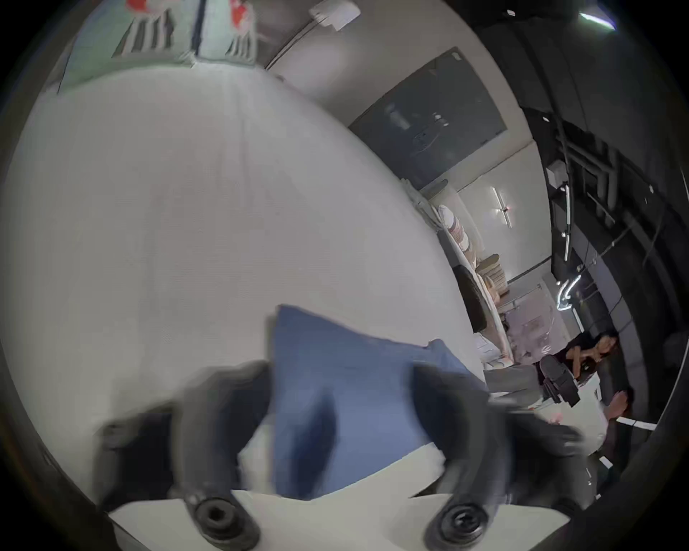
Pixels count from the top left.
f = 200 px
Input: Depth reading at the surface at (488, 239), in mm? Reply in plain English.
Output: Its depth is about 3501mm.
Input: the depth at the surface at (392, 275), in mm? Reply in plain English.
Output: That's 381mm.
Input: Camera distance of the surface at (355, 205), in mm? Reply in plain English.
Output: Maybe 421mm.
